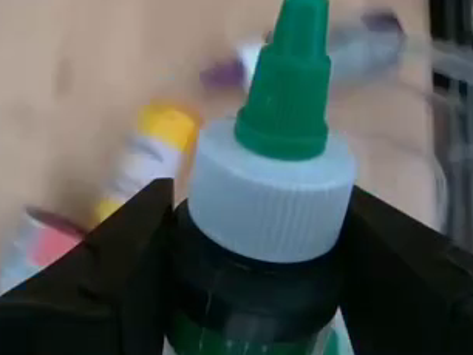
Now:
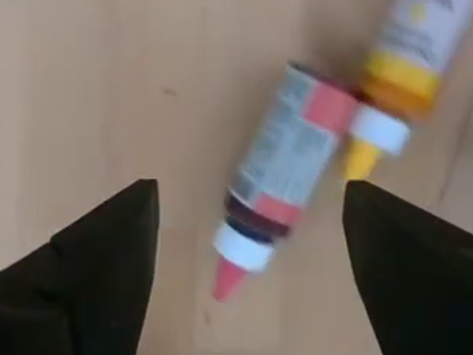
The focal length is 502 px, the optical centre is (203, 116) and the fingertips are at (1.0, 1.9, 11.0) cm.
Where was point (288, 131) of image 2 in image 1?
[13, 273]
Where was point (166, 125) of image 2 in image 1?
out of view
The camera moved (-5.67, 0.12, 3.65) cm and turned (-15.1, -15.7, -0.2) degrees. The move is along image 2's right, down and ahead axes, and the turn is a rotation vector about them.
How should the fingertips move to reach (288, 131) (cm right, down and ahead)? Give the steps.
Same point in image 1: (13, 273)
Lens distortion: small
With the camera's turn undone = (13, 273) rotated by (15.1, 15.7, 0.2) degrees = (164, 130)
Shift in x = 164 - 288 = -124 px
Pixels from centre = 164 - 203 = -39 px
Depth = (focal length * move right - pixels from centre * move ahead) / shift = (502 * (-5.67) - (-39) * 3.65) / (-124) = (-2846.34 - (-142.35)) / (-124) = -2703.99 / (-124) = 21.8 cm
Right of the camera = (x - centre x) * depth / focal length = (288 - 203) * 21.8 / 502 = 3.7 cm
Down from the camera = (y - centre y) * depth / focal length = (131 - 116) * 21.8 / 502 = 0.7 cm
From the fingertips = (right, down, depth) - fingertips = (3.7, 0.7, 21.8) - (1.0, 1.9, 11.0) = (2.7, -1.2, 10.8) cm
Between the fingers? no
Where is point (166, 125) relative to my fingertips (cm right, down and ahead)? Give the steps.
Same point in image 1: out of view, so can't triangulate
Depth ≈ 25.8 cm
Right of the camera = (x - centre x) * depth / focal length = (166 - 203) * 25.8 / 502 = -1.9 cm
Down from the camera = (y - centre y) * depth / focal length = (125 - 116) * 25.8 / 502 = 0.5 cm
From the fingertips = (right, down, depth) - fingertips = (-1.9, 0.5, 25.8) - (1.0, 1.9, 11.0) = (-2.9, -1.4, 14.8) cm
Between the fingers? no
